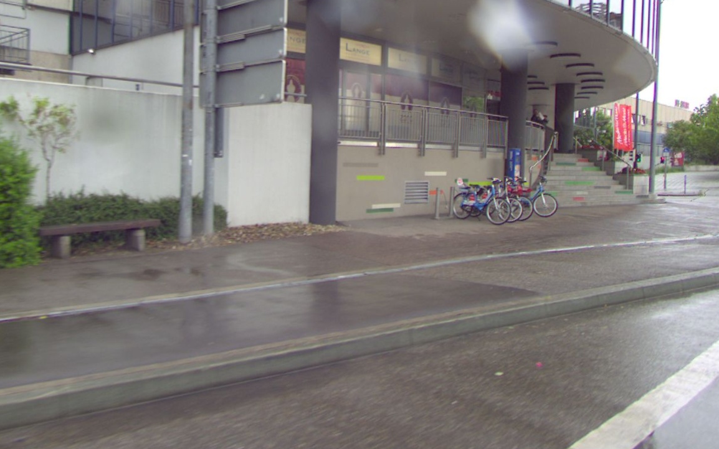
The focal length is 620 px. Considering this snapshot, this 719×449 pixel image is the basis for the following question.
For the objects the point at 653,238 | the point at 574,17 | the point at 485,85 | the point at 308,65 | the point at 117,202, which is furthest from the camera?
the point at 485,85

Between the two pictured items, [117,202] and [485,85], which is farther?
[485,85]

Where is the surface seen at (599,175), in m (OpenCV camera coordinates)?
(9.46, -1.98, 26.69)

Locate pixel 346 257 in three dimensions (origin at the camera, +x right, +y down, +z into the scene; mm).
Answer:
(-230, 495, 9948)

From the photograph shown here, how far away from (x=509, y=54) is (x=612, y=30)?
458cm

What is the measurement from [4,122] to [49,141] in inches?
30.9

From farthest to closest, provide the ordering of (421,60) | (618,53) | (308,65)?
(618,53) → (421,60) → (308,65)

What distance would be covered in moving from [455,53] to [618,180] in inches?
386

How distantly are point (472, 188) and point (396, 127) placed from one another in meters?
2.48

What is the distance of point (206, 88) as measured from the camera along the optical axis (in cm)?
1112

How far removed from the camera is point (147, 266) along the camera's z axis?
327 inches

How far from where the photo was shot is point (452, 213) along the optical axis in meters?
16.8

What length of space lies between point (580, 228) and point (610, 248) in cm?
338

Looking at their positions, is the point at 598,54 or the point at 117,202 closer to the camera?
the point at 117,202

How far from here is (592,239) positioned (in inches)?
548

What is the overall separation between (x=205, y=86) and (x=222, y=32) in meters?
1.01

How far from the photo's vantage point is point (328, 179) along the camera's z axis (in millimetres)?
13979

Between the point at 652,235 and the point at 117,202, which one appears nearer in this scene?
the point at 117,202

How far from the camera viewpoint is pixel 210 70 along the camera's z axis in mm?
10962

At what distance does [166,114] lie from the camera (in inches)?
452

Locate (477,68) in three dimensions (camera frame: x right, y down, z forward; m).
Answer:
(4.37, -5.66, 23.89)

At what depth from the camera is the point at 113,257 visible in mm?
8886

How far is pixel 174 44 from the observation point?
16.8 metres
